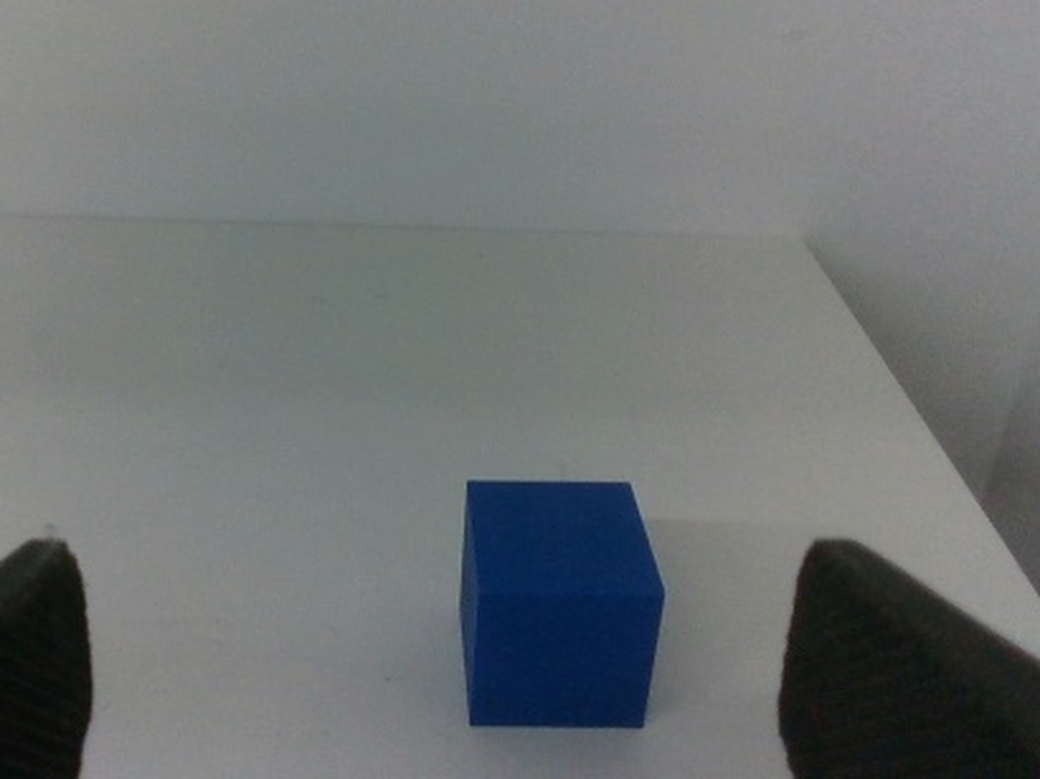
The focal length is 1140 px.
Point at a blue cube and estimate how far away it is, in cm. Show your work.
Location: (559, 600)
Edges: (563, 483), (563, 726)
Span in the image = 726 - 483 = 243 px
True span ~ 6.8 cm
Depth = focal length * true span / span in the image = 1140 * 6.8 / 243 = 31.9 cm
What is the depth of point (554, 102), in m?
0.609
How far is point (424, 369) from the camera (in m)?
0.510
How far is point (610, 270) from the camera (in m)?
0.603
